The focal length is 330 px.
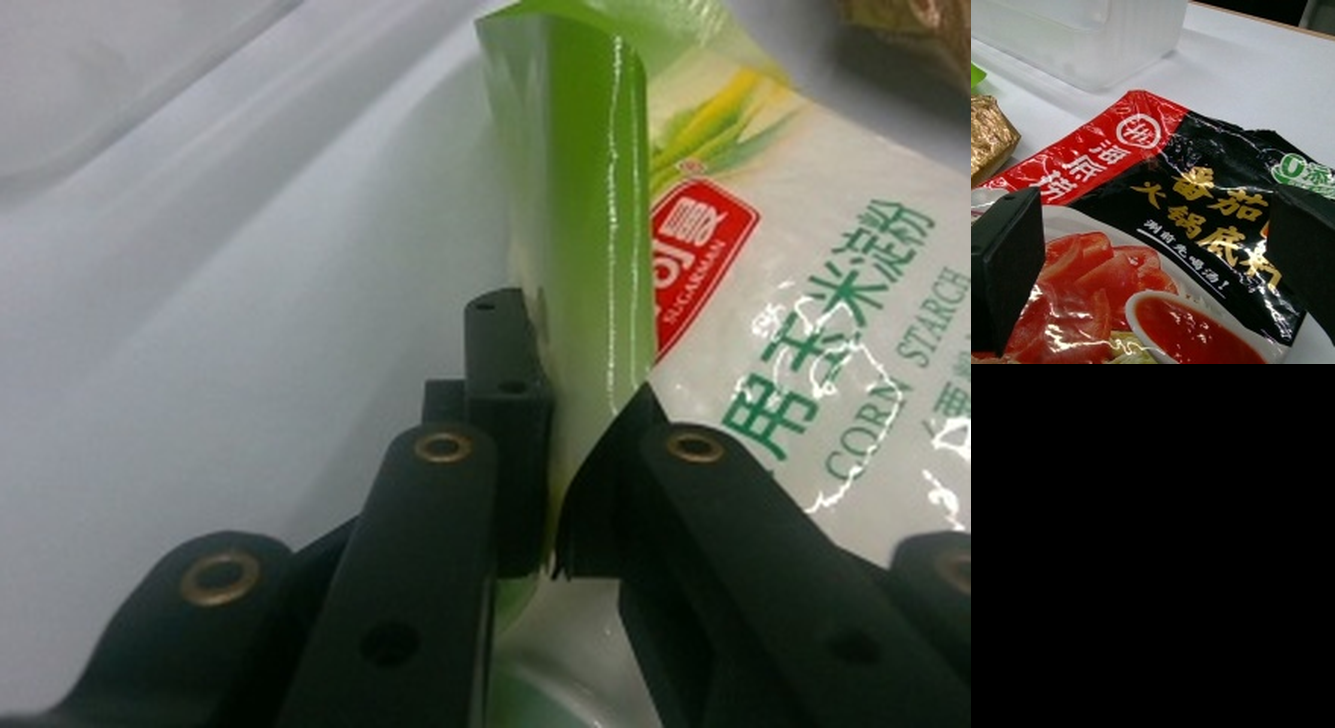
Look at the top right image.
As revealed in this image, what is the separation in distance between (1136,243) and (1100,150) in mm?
70

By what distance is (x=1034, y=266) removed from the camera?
80mm

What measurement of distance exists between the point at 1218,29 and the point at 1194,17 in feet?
0.147

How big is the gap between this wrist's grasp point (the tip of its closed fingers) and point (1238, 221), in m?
0.054

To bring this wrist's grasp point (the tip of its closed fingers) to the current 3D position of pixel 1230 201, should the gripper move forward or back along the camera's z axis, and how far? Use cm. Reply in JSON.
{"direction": "forward", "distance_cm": 4.9}

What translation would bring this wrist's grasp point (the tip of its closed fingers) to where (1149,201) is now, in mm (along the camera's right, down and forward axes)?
(-2, 2, 37)

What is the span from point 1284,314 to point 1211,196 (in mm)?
62

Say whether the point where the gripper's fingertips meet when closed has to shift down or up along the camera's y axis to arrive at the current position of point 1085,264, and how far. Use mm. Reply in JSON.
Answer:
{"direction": "down", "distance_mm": 23}

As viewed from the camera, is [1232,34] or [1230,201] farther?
[1232,34]

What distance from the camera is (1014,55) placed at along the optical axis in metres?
0.301

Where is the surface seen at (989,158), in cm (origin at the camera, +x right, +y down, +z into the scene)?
(-9.2, -1.3, 17.9)

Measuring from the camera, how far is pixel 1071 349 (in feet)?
0.304

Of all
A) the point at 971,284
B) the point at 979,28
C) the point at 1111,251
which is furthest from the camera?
the point at 979,28

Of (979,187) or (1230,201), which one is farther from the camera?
(1230,201)

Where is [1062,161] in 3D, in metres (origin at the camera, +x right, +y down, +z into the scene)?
(-0.046, -0.010, 0.165)

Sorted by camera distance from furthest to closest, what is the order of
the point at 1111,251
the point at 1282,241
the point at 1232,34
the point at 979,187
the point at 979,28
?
the point at 1232,34 → the point at 979,28 → the point at 979,187 → the point at 1111,251 → the point at 1282,241

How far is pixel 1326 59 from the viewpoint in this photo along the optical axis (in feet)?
1.130

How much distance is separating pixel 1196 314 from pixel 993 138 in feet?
0.485

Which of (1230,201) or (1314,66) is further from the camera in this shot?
(1314,66)

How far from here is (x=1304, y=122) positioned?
26.3 centimetres

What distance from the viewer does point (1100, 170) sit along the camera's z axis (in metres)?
0.166

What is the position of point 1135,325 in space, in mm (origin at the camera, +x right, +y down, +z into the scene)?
(-6, 44, 102)

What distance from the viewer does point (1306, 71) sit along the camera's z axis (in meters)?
0.322

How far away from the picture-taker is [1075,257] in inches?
4.55

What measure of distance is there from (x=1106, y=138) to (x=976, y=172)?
0.240 ft

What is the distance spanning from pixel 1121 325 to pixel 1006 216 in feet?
0.169

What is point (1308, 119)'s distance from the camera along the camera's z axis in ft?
0.871
